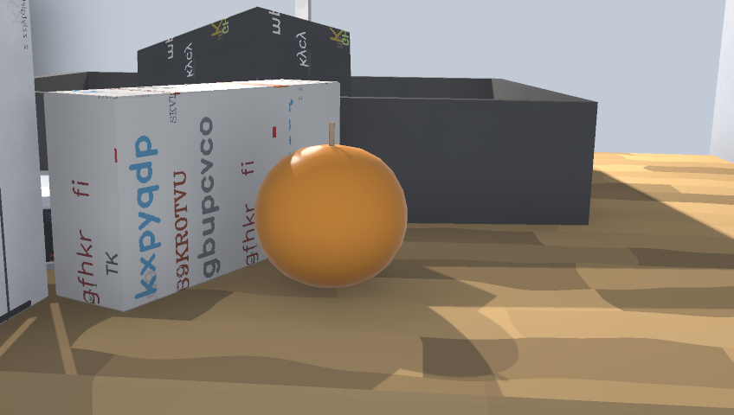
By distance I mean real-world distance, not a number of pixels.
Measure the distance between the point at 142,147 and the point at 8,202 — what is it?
0.054m

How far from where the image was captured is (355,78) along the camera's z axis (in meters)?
0.752

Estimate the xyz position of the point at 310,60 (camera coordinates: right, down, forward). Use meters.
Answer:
(-0.042, -0.109, 0.591)

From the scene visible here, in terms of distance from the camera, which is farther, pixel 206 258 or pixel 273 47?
pixel 273 47

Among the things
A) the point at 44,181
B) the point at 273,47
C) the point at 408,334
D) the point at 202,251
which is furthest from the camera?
the point at 273,47

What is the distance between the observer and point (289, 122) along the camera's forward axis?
1.318 ft

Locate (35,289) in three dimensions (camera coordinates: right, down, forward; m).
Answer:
(-0.135, 0.033, 0.325)

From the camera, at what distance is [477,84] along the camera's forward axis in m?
0.756

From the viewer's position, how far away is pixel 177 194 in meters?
0.337

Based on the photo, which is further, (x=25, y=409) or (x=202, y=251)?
(x=202, y=251)

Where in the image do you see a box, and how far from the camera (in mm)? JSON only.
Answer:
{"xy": [250, 53], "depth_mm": 559}

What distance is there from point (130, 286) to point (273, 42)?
290mm

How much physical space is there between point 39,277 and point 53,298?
0.039 feet

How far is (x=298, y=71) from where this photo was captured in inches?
22.89

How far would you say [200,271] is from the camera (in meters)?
0.355

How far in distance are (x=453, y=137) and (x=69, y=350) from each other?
10.48 inches

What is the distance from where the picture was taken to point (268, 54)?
1.843 feet

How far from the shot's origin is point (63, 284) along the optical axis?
33.3 centimetres
